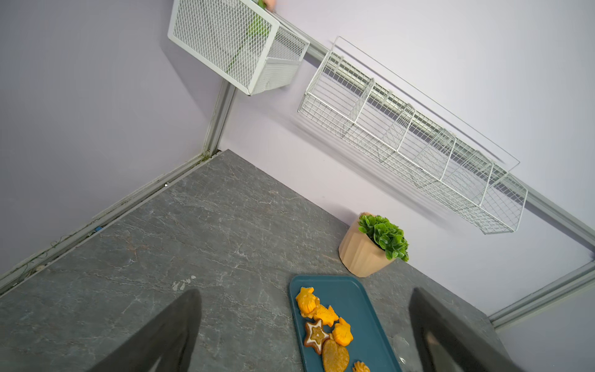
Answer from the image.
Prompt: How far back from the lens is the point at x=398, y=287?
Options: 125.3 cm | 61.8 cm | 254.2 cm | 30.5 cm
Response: 61.8 cm

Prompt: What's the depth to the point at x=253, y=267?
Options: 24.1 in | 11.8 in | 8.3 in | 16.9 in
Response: 16.9 in

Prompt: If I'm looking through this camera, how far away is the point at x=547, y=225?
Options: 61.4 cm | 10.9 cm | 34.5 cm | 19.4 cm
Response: 61.4 cm

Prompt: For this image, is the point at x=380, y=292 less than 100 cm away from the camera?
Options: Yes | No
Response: Yes

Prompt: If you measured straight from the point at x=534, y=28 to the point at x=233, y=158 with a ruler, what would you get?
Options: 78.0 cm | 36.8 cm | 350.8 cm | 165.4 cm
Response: 78.0 cm

